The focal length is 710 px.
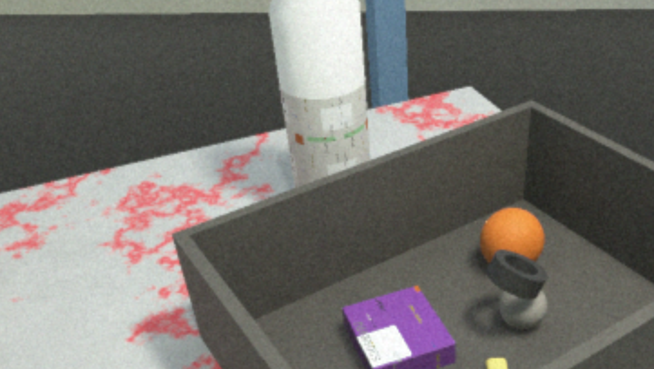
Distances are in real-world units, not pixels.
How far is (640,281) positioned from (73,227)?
622 mm

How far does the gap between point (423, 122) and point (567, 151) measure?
0.303 m

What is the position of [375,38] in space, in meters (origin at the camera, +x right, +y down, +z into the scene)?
(0.147, -0.420, 2.100)

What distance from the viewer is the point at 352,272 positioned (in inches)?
28.23

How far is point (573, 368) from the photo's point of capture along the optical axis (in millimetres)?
439

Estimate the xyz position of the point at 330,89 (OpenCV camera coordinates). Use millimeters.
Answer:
(5, -93, 714)

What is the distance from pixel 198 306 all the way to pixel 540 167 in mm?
389

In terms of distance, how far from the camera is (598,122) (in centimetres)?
266.4

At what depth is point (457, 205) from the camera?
75.3 cm

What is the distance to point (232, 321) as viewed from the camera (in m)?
0.516

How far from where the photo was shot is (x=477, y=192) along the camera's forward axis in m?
0.760

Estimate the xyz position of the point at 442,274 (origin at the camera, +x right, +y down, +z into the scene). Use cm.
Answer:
(11.8, 9.0, 70.7)

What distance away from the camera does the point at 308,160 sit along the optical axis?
0.762m

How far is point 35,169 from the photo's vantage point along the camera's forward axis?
273.1 centimetres

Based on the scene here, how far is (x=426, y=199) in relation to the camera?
0.725 m
